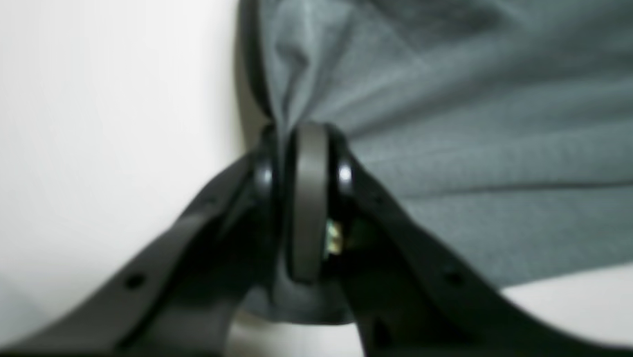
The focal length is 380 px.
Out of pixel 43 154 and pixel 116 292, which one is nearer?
pixel 116 292

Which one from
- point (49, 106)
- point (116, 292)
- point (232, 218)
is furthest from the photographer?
point (49, 106)

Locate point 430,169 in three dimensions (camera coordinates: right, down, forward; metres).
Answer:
(0.045, -0.004, 0.151)

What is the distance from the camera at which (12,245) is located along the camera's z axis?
0.150 metres

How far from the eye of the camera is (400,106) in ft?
0.460

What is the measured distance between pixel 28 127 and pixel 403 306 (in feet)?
0.475

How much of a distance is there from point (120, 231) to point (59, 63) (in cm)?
6.8

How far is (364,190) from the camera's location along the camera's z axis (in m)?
0.091

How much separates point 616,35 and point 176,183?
0.591 ft

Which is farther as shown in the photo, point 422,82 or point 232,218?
point 422,82

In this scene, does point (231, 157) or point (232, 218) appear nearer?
point (232, 218)

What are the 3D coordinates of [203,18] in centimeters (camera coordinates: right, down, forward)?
(-4.0, -5.6, 12.7)

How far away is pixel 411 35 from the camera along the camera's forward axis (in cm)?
13.5

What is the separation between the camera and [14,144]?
135 mm

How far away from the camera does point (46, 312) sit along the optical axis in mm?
162

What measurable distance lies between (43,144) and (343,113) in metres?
0.114

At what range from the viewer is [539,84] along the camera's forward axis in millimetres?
148

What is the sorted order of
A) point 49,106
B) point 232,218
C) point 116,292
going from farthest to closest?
point 49,106
point 232,218
point 116,292

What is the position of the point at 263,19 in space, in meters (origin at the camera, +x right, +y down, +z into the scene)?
(-0.017, -0.050, 0.115)

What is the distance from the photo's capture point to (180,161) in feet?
0.472

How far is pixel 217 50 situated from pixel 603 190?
0.555ft

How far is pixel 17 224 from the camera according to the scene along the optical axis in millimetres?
147

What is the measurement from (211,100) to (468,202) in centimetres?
11.0
